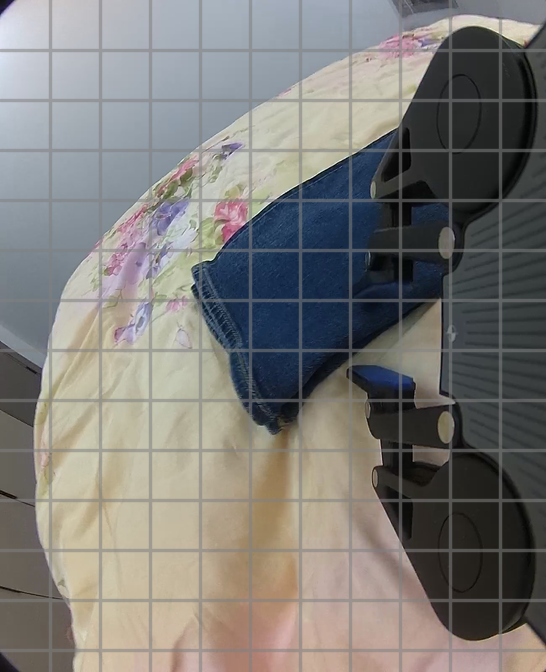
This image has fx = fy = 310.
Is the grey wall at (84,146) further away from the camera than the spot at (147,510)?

Yes.

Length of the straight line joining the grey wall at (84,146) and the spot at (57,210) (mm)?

The estimated distance from the spot at (57,210) to the grey wall at (84,146) is 444mm.

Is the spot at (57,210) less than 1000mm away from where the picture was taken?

No.

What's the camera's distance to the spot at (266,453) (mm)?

From the viewpoint of this photo, the spot at (266,453) is 151mm away.

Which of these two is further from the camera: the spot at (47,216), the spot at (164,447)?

Checking the spot at (47,216) against the spot at (164,447), the farther from the camera turns out to be the spot at (47,216).

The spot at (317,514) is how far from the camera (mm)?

The depth of the spot at (317,514) is 120mm.

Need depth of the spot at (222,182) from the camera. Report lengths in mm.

The distance from the camera to the spot at (222,182) is 414mm.

